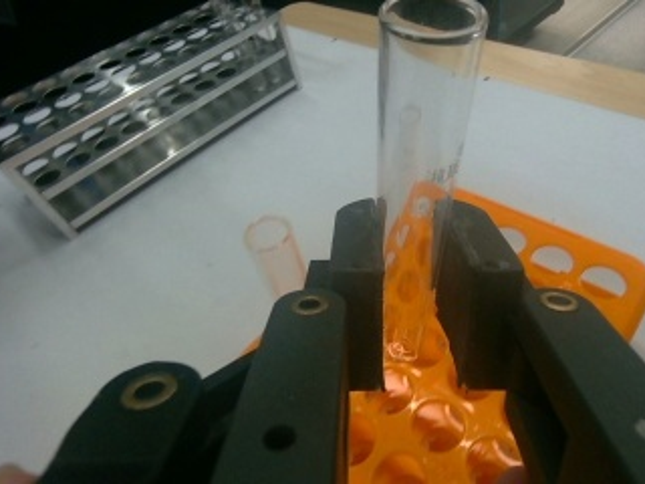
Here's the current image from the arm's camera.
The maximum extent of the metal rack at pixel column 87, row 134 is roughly 23.8 centimetres.
